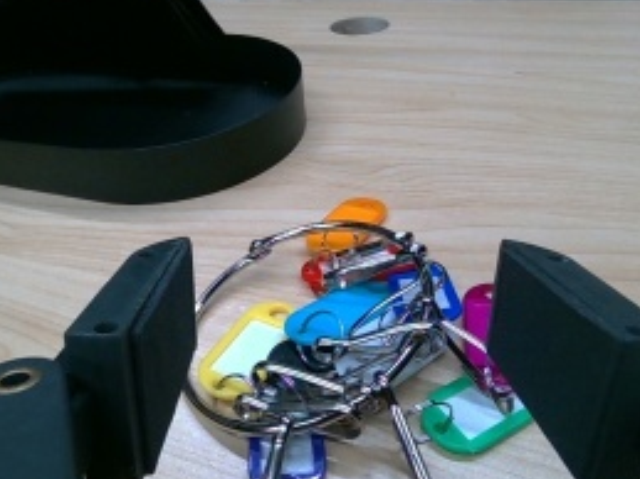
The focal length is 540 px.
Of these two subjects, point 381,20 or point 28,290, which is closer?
point 28,290

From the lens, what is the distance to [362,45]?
1.359ft

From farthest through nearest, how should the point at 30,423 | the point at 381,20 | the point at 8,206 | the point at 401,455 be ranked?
the point at 381,20 → the point at 8,206 → the point at 401,455 → the point at 30,423

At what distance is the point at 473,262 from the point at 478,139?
10.2cm

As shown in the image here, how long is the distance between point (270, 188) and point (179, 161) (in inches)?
1.80

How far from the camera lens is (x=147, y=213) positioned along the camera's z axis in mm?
253

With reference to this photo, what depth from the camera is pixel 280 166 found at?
0.916 ft

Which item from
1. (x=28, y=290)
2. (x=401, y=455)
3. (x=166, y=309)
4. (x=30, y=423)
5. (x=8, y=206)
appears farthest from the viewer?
(x=8, y=206)

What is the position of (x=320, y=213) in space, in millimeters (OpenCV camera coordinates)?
(0, -12, 244)

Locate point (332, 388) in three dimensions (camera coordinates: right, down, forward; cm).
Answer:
(0.3, 4.1, 14.7)

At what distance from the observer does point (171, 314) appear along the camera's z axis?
3.42 inches

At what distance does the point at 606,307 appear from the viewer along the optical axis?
0.080 metres

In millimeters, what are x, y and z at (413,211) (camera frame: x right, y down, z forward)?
(42, -12, 243)

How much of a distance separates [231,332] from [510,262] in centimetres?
11.1

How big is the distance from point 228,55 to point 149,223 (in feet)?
0.528

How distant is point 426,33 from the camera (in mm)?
428

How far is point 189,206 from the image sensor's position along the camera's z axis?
0.255 metres

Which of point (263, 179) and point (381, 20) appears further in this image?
point (381, 20)

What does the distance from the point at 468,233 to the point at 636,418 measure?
15.8 centimetres

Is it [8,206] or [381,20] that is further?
[381,20]

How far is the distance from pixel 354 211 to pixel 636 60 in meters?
0.249

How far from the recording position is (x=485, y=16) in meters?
0.451

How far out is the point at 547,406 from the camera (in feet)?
0.286
